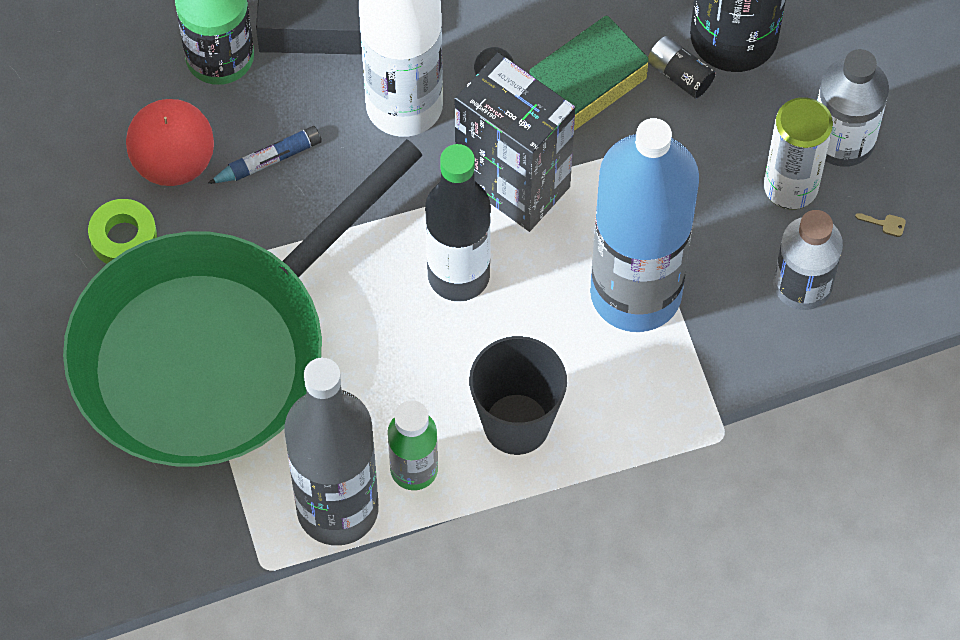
I'd like to know the distance between the battery located at <681, 67> and the can located at <798, 153>. (Unit: feet) Leave out the unit.
=> 0.6
Estimate the distance between the camera and the key located at <887, 223>. (Unit: feet) Leave out the unit.
=> 9.3
what is distance of the box located at <516, 139> to the camera
(Unit: feet) Leave out the unit.
=> 8.8
what depth is the can located at <798, 153> at
(Unit: feet) Leave out the unit.
=> 9.0
Distance of the box located at <516, 139> relative to the key located at <887, 223>? (Unit: feet) Leave out the unit.
=> 1.3
